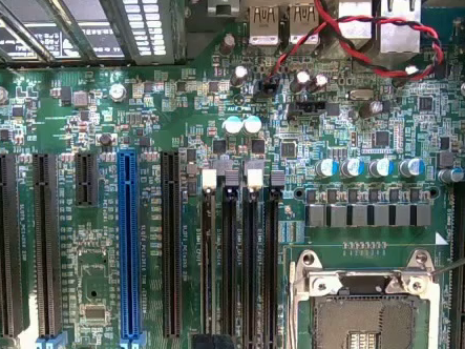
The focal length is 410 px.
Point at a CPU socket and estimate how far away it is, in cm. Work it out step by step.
Position in the image: (362, 341)
Edges: (292, 334), (438, 334)
Apparent size = 438 − 292 = 146 px
True size ≈ 7.4 cm
Distance from the camera = focal length × true size ÷ apparent size = 410 × 7.4 ÷ 146 = 20.8 cm
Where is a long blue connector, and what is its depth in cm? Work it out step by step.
Position in the image: (126, 246)
Edges: (127, 148), (131, 341)
Apparent size = √((131 − 127)² + (341 − 148)²) = 193 px
True size ≈ 9.1 cm
Distance from the camera = focal length × true size ÷ apparent size = 410 × 9.1 ÷ 193 = 19.3 cm
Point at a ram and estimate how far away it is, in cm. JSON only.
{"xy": [251, 278], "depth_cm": 20.2}
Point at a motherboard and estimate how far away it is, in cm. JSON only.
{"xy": [97, 289], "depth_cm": 20.7}
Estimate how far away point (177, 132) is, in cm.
20.1
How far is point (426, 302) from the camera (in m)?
0.204
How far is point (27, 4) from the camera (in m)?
0.178
